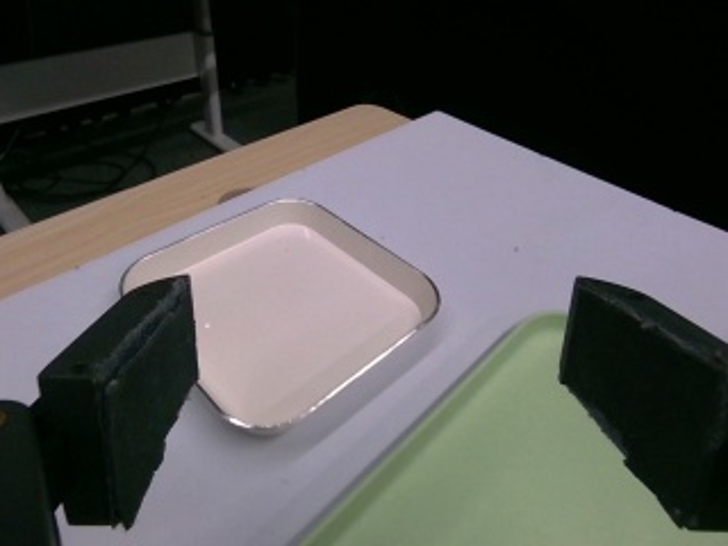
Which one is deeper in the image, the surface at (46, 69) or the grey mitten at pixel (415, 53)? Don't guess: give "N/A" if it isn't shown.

N/A

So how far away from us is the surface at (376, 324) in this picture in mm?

305 mm

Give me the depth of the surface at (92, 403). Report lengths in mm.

58 mm

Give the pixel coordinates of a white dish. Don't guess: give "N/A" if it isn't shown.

(294, 308)

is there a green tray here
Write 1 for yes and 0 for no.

1

